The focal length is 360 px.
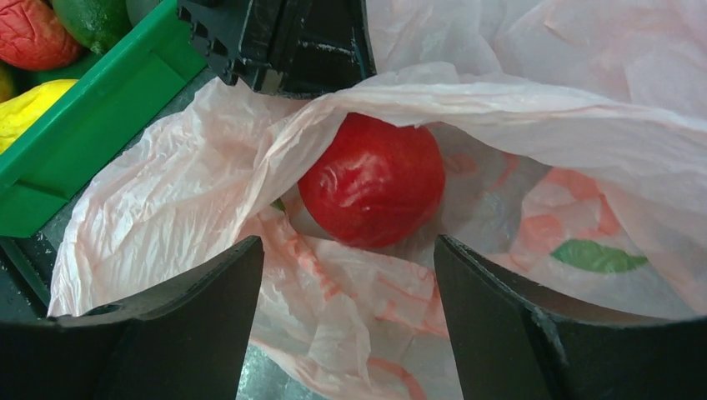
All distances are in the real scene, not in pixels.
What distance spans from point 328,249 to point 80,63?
0.954ft

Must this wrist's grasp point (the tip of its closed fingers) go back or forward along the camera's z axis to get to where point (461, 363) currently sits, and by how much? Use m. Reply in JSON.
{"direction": "back", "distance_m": 0.034}

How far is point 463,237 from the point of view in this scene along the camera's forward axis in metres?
0.200

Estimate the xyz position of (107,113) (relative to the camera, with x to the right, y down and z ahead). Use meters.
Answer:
(-0.168, -0.060, 0.245)

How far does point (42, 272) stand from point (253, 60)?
261 millimetres

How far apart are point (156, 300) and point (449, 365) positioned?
0.158m

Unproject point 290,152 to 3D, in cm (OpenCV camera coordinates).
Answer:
(-2.5, -2.0, 14.7)

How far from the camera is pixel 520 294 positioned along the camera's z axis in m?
0.084

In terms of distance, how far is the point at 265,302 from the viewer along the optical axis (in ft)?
0.575

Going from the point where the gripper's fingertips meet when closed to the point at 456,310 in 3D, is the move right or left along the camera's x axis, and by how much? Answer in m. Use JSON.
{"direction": "right", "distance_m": 0.036}

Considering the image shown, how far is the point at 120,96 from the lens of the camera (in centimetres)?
24.4

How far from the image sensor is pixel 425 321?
0.182 metres

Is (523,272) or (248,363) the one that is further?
(248,363)

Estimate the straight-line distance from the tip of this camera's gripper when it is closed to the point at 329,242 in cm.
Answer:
3.9

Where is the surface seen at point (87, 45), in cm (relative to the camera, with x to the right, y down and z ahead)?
(-20.1, -11.9, 27.1)

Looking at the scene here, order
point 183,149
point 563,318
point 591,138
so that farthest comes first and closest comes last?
point 183,149 > point 591,138 > point 563,318

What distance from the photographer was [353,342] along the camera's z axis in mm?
171

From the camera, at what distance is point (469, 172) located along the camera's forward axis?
20.8 centimetres

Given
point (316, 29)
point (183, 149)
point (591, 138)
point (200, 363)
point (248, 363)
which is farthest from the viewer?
point (248, 363)

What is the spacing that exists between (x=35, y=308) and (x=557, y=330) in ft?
1.086

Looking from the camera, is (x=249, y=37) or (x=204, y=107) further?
(x=204, y=107)

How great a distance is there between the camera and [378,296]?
18.1 centimetres

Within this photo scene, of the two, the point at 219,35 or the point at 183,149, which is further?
the point at 183,149

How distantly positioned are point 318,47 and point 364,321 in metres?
0.133

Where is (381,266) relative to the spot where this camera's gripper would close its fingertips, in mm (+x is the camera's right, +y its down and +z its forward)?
(16, 16, 33)

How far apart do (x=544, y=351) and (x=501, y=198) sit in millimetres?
147

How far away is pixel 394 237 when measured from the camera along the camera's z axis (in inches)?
6.96
